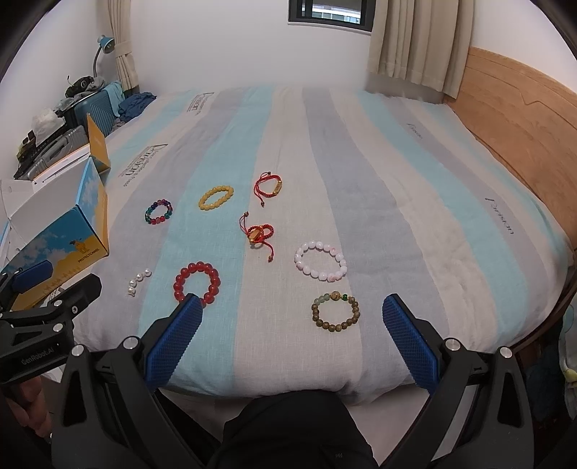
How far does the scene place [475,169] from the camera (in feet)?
1.972

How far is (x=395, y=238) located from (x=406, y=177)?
0.778ft

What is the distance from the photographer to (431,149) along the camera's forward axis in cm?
67.0

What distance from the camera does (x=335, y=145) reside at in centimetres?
60.5

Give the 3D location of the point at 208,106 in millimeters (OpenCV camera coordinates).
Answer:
(-400, -606, 869)

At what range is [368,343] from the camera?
24.1cm

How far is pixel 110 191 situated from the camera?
1.409 ft

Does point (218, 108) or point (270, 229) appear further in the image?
point (218, 108)

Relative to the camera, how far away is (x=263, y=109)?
32.64 inches

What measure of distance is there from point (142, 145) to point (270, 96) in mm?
647

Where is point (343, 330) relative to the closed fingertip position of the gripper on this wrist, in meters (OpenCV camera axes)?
(0.061, 0.082, 0.124)

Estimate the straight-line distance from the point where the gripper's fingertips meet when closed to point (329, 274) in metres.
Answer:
0.187

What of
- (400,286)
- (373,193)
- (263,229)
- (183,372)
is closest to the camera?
(183,372)

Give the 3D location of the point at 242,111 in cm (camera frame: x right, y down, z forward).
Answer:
(-21.2, -51.8, 81.2)

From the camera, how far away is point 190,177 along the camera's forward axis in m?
0.465

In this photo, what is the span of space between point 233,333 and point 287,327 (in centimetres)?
6.7

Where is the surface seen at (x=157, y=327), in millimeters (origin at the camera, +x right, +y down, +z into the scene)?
(-55, 37, 71)

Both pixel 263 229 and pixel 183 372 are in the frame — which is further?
pixel 263 229

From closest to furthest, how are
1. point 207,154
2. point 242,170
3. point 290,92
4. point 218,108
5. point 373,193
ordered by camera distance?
point 373,193, point 242,170, point 207,154, point 218,108, point 290,92

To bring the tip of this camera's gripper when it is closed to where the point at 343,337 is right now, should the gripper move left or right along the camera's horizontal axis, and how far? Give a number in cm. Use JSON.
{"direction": "right", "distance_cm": 6.0}

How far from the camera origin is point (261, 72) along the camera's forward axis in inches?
39.54

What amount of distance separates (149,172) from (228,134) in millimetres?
290

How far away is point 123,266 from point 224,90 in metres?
1.106

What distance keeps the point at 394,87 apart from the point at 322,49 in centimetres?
51.2

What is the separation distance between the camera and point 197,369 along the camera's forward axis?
0.214 meters

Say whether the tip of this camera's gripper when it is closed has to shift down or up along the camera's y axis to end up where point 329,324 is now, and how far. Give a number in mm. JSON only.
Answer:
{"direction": "down", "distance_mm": 73}

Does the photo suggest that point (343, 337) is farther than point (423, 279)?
No
